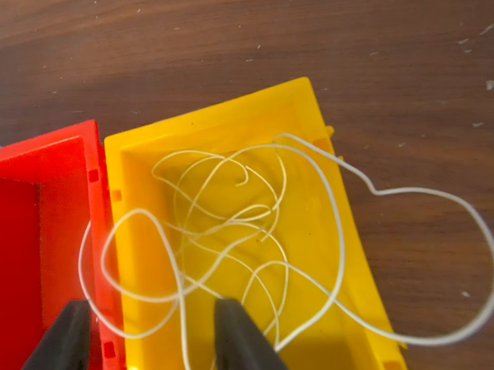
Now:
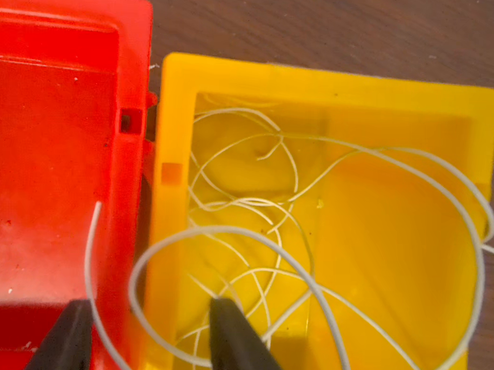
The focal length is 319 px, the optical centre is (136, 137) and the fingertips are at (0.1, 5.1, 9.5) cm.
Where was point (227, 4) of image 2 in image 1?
[189, 91]
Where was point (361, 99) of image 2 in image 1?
[213, 120]
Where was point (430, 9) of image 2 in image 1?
[355, 21]
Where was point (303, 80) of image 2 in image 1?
[172, 124]
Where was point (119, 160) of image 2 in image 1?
[92, 196]
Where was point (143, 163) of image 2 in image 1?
[107, 198]
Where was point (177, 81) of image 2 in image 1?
[110, 149]
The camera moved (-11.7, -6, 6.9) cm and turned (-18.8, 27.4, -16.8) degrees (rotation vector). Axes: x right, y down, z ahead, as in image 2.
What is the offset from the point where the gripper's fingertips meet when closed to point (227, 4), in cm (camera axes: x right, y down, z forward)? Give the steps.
Match in image 1: (189, 91)
Lens distortion: small
Corrected for the turn = (189, 91) rotated by (18.8, -27.4, 16.8) degrees = (61, -33)
Shift in x = 61 − 227 = -166 px
Pixels from centre = 61 − 136 = -75 px
Depth = (focal length × move right − pixels from centre × move ahead) ÷ shift = (319 × (-11.7) − (-75) × 6.9) ÷ (-166) = (-3732.3 − (-517.5)) ÷ (-166) = -3214.8 ÷ (-166) = 19.4 cm
Right of the camera ≈ 5.5 cm
Down from the camera ≈ -7.5 cm
From the fingertips = (right, down, depth) − fingertips = (5.5, -7.5, 19.4) − (0.1, 5.1, 9.5) = (5.4, -12.6, 9.9) cm
Between the fingers? no
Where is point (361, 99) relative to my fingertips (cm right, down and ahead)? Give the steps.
Match in image 1: (213, 120)
Lens distortion: small
Corrected for the turn = (213, 120) rotated by (18.8, -27.4, 16.8) degrees = (77, 11)
Shift in x = 77 − 361 = -284 px
Pixels from centre = 77 − 136 = -59 px
Depth = (focal length × move right − pixels from centre × move ahead) ÷ shift = (319 × (-11.7) − (-59) × 6.9) ÷ (-284) = (-3732.3 − (-407.1)) ÷ (-284) = -3325.2 ÷ (-284) = 11.7 cm
Right of the camera = (x − centre x) × depth ÷ focal length = (361 − 136) × 11.7 ÷ 319 = 8.3 cm
Down from the camera = (y − centre y) × depth ÷ focal length = (99 − 137) × 11.7 ÷ 319 = -1.4 cm
From the fingertips = (right, down, depth) − fingertips = (8.3, -1.4, 11.7) − (0.1, 5.1, 9.5) = (8.2, -6.5, 2.2) cm
Between the fingers? no
